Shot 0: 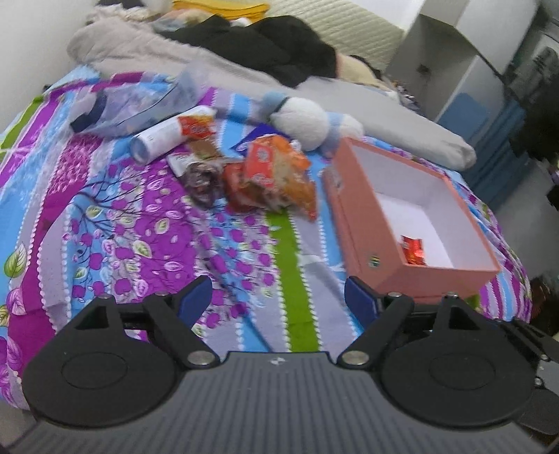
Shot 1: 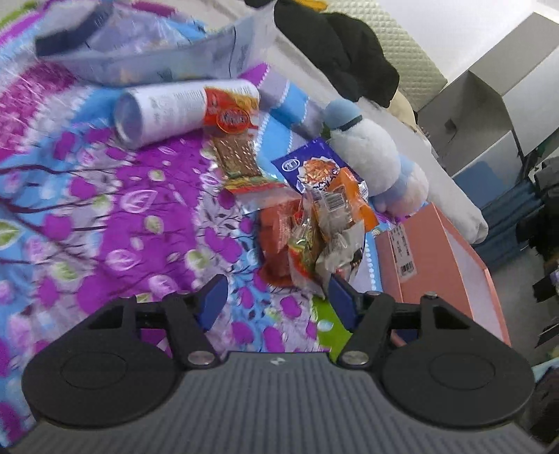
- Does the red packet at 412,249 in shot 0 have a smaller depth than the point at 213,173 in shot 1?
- No
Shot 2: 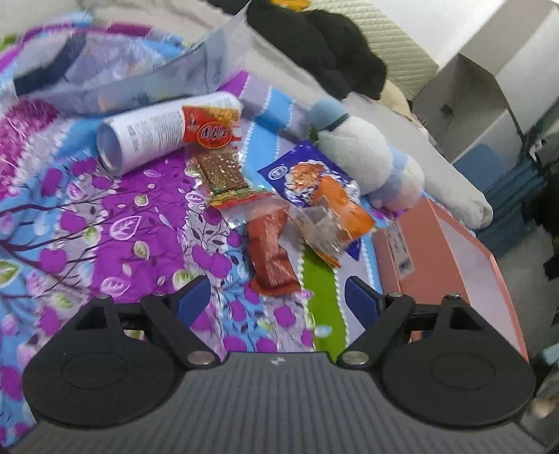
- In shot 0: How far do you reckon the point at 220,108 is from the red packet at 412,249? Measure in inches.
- 21.0in
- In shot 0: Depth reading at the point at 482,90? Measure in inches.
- 59.6in
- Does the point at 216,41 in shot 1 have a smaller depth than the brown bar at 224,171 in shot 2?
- Yes
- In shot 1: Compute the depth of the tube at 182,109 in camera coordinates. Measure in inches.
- 8.9in
